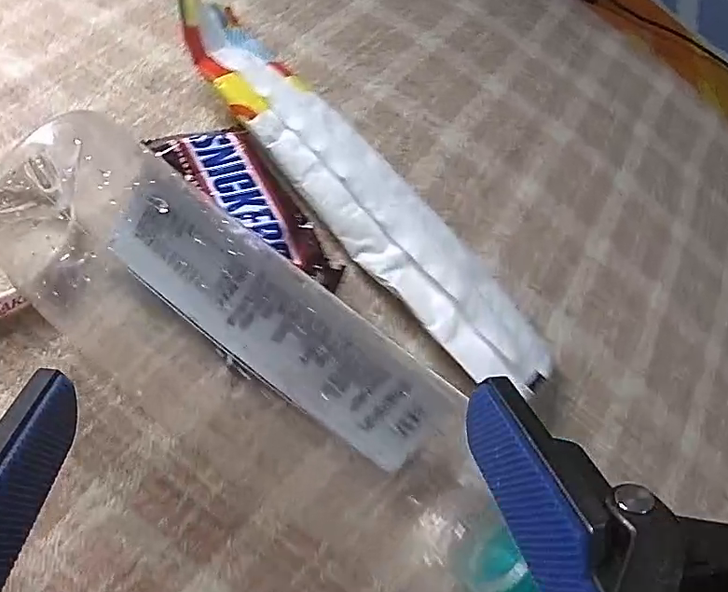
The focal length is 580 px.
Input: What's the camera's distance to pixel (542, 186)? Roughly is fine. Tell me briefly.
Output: Close to 24 cm.
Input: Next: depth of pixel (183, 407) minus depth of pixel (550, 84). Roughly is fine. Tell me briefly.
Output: Around -11 cm, I think.
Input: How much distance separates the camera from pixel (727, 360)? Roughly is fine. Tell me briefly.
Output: Around 23 cm.
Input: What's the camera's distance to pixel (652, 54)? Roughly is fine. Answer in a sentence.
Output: Its depth is about 32 cm.
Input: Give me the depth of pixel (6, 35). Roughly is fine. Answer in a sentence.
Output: Pixel (6, 35) sits about 20 cm away.
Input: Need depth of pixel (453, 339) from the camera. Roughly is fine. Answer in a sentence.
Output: I'd estimate 18 cm.
